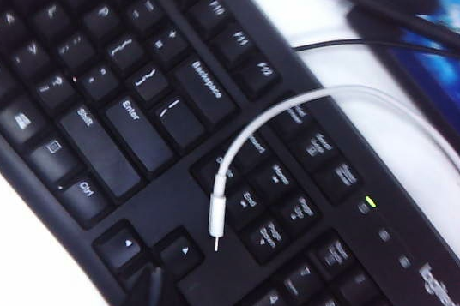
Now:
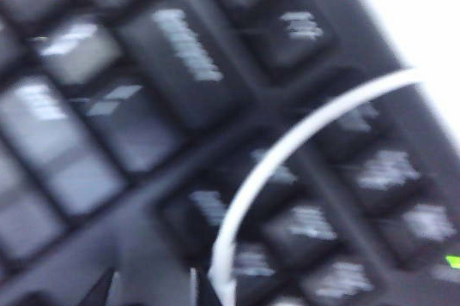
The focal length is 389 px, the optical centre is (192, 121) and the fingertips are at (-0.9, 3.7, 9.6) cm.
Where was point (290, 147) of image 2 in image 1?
[258, 124]
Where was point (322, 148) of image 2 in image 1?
[277, 133]
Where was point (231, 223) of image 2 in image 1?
[224, 163]
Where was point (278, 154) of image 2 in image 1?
[251, 128]
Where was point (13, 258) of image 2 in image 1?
[113, 199]
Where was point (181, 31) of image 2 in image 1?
[199, 72]
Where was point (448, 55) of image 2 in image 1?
[349, 84]
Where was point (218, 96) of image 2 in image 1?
[221, 106]
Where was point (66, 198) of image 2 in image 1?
[143, 163]
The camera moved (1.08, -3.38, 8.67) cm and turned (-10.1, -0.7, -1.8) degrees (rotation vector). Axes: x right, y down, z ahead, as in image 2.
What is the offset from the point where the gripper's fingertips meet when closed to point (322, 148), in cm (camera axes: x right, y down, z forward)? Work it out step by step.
Match in image 1: (277, 133)
Lens distortion: small
Corrected for the turn = (277, 133) rotated by (10.1, 0.7, 1.8) degrees = (284, 67)
Shift in y = 67 - 148 = -81 px
Pixels from centre = 67 - 121 = -54 px
Depth = (focal length * move down - pixels from centre * move ahead) / shift = (389 * (-3.38) - (-54) * 8.67) / (-81) = (-1314.82 - (-468.18)) / (-81) = -846.64 / (-81) = 10.5 cm
Right of the camera = (x - centre x) * depth / focal length = (322 - 192) * 10.5 / 389 = 3.5 cm
Down from the camera = (y - centre y) * depth / focal length = (148 - 121) * 10.5 / 389 = 0.7 cm
Offset = (right, down, depth) - fingertips = (3.5, 0.7, 10.5) - (-0.9, 3.7, 9.6) = (4.4, -3.0, 0.9) cm
Is that point where the fingertips would close? no
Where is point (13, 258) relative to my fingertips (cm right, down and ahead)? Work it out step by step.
Match in image 1: (113, 199)
Lens distortion: small
Corrected for the turn = (113, 199) rotated by (10.1, 0.7, 1.8) degrees = (118, 127)
Shift in y = 127 - 258 = -131 px
Pixels from centre = 127 - 121 = 6 px
Depth = (focal length * move down - pixels from centre * move ahead) / shift = (389 * (-3.38) - 6 * 8.67) / (-131) = (-1314.82 - 52.02) / (-131) = -1366.84 / (-131) = 10.4 cm
Right of the camera = (x - centre x) * depth / focal length = (13 - 192) * 10.4 / 389 = -4.8 cm
Down from the camera = (y - centre y) * depth / focal length = (258 - 121) * 10.4 / 389 = 3.7 cm
Offset = (right, down, depth) - fingertips = (-4.8, 3.7, 10.4) - (-0.9, 3.7, 9.6) = (-3.9, 0.0, 0.8) cm
Is that point where the fingertips would close? maybe
